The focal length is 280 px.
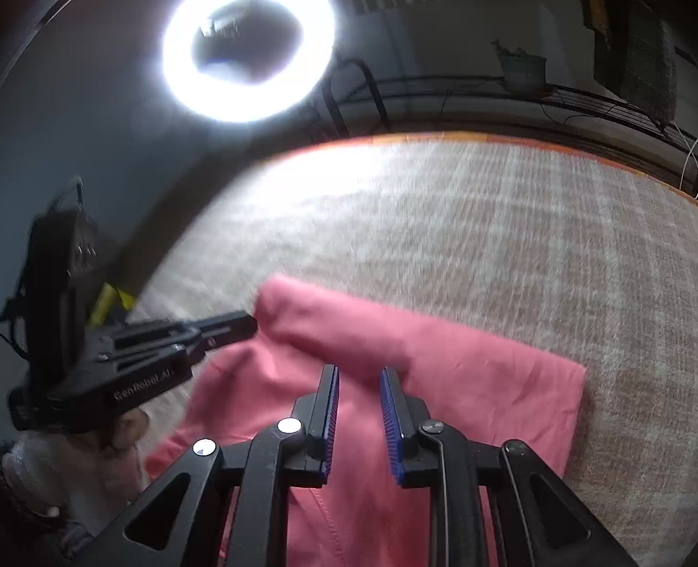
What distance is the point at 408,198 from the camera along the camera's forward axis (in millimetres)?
241

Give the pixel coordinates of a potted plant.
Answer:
(523,67)

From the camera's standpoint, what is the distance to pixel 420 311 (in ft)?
0.563

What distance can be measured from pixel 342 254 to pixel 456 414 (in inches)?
5.88

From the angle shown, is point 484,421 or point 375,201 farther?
point 375,201

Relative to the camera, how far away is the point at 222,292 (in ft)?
0.901

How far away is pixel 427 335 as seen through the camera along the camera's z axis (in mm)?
155

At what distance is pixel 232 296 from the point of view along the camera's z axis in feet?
0.861

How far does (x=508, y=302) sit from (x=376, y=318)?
0.085 m

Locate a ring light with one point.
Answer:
(247,54)

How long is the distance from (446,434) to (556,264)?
0.506ft

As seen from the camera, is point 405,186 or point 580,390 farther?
point 405,186

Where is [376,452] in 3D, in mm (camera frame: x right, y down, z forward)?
(14, 88, 127)

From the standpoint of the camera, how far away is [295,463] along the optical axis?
2.44 inches

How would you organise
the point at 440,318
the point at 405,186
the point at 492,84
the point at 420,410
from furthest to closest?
the point at 492,84, the point at 405,186, the point at 440,318, the point at 420,410

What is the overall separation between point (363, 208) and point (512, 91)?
722 mm

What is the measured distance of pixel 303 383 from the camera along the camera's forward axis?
17.1 centimetres

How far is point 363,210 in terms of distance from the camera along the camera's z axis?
0.819 feet

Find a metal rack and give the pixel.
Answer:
(554, 104)

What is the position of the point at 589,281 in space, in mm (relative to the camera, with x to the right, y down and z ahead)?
(162, -5, 137)
